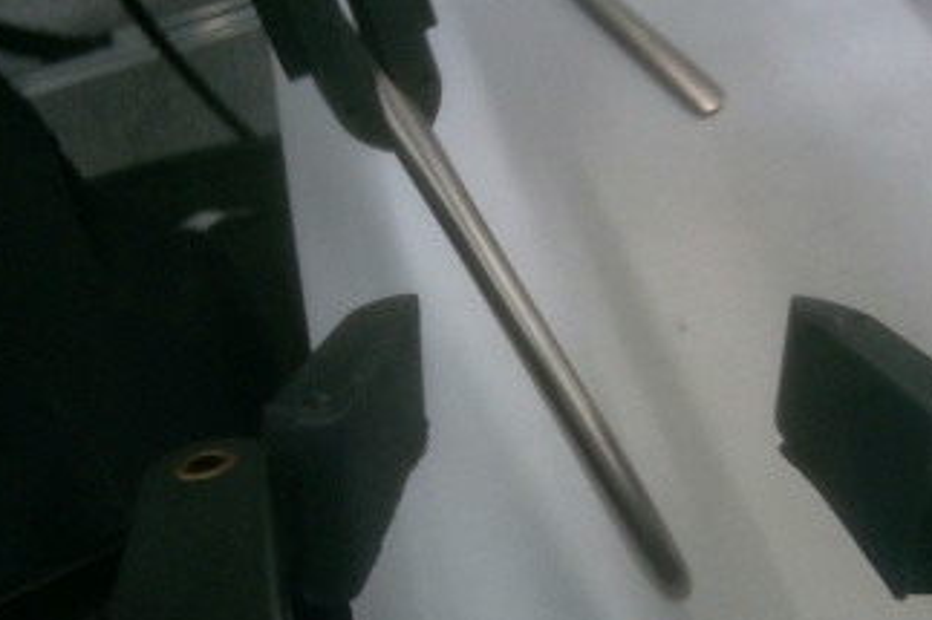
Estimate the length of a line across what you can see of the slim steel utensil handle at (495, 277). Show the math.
Actual size ≈ 14.1 cm
Edge pixels: (375, 77), (685, 594)
Apparent size = √((685 - 375)² + (594 - 77)²) = 603 px
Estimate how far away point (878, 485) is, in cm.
7.5
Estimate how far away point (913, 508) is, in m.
0.068
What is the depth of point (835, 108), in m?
0.216
